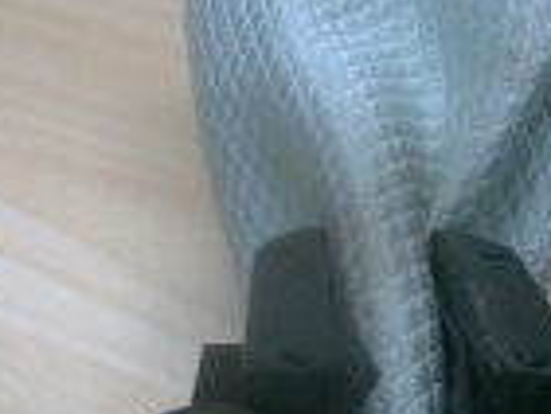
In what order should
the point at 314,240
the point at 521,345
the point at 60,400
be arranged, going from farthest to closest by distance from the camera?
the point at 60,400
the point at 314,240
the point at 521,345

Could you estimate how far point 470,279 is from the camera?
8.9 cm

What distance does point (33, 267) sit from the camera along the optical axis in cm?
16.2

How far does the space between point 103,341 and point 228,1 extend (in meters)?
0.065

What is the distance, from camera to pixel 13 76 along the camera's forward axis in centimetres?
18.3

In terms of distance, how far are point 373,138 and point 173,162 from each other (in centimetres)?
7.1

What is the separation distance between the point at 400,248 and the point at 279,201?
0.033 m

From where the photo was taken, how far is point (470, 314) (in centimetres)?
8.3

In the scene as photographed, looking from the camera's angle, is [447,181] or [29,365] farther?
[29,365]

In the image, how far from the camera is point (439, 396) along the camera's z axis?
85mm

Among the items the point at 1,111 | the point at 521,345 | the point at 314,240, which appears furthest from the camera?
the point at 1,111

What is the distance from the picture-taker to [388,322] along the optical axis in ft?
0.295

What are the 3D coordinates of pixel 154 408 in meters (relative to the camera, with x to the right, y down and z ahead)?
(-0.021, 0.036, 0.149)

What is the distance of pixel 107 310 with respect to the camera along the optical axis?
0.158m

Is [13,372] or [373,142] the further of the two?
[13,372]

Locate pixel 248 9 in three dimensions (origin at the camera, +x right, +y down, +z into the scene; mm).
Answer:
(-4, -30, 133)

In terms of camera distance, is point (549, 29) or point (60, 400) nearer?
point (549, 29)

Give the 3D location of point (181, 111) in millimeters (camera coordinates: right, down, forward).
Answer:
(-19, -20, 178)

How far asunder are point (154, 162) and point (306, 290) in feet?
0.293

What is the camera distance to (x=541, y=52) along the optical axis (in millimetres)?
117

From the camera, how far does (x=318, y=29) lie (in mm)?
127

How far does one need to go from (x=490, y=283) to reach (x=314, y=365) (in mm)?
24
